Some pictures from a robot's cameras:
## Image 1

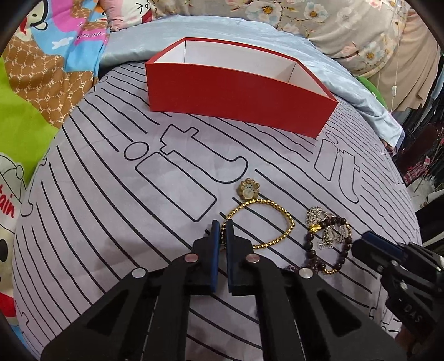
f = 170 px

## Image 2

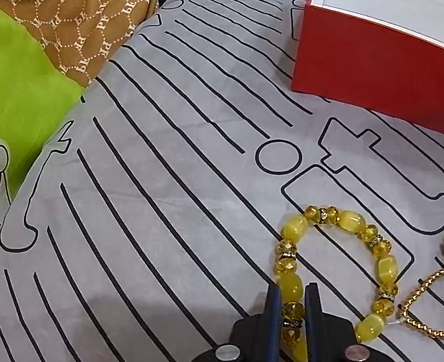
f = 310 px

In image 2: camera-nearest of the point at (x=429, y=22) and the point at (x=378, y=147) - the point at (x=378, y=147)
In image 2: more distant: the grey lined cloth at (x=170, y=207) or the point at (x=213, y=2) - the point at (x=213, y=2)
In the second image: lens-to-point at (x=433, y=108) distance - 17 cm
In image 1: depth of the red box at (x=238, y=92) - 16 cm
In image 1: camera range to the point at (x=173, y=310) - 5 cm
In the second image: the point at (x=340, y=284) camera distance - 13 cm
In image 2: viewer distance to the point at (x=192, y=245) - 14 cm
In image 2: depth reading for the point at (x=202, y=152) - 17 cm
